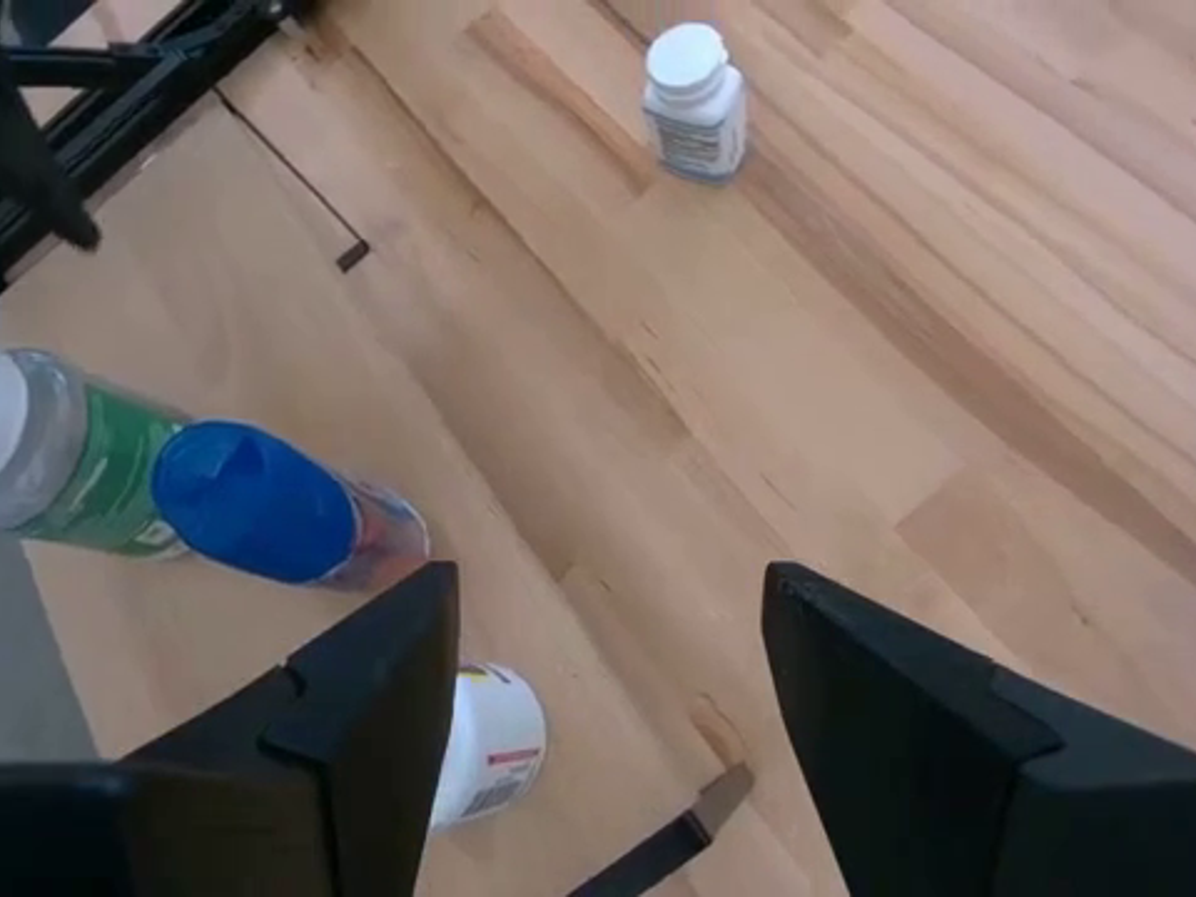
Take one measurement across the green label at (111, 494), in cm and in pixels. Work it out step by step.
Actual size ≈ 5.3 cm
Edges: (93, 545), (144, 407)
Size in the image = √((144 - 93)² + (545 - 407)²) = 147 px
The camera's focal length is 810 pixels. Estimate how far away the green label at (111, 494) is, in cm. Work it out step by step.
Distance = focal length × actual size / size in the image = 810 × 5.3 / 147 = 29.2 cm
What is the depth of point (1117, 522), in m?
0.371
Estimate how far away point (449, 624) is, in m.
0.095
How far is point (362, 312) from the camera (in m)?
0.352
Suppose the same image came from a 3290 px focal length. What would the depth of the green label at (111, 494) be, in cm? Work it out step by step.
Distance = focal length × actual size / size in the image = 3290 × 5.3 / 147 = 118.6 cm
